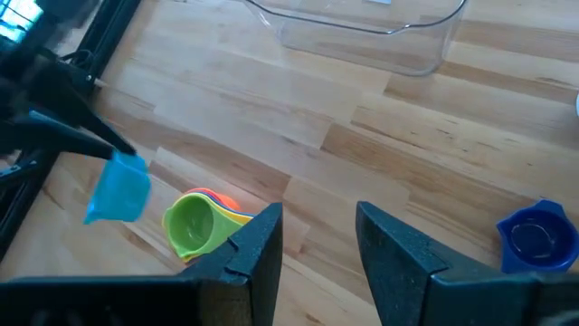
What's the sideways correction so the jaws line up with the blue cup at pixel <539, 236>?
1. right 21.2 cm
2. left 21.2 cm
1
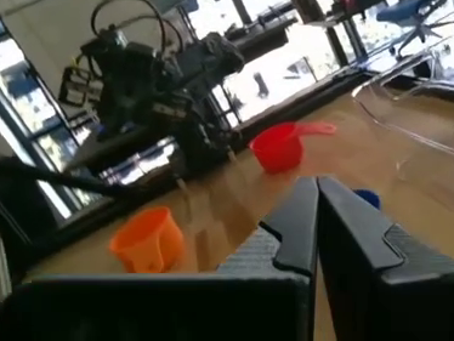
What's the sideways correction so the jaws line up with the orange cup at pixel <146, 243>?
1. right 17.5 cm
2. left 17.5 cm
2
